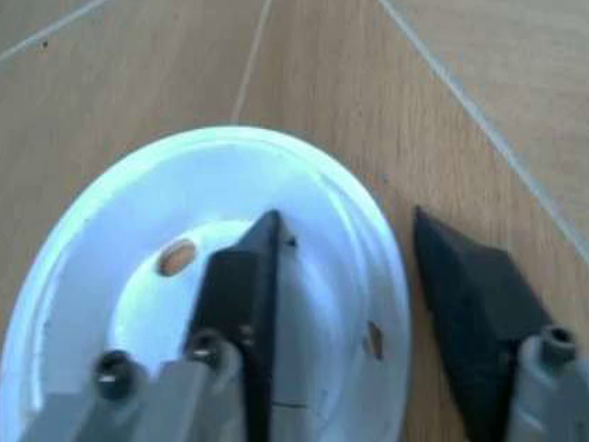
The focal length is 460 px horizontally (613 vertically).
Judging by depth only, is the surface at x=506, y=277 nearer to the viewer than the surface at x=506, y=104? yes
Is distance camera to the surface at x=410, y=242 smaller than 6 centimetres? no
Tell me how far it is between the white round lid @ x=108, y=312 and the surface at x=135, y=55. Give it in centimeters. 8.1 centimetres
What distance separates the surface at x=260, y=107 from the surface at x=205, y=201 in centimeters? 3.6 centimetres
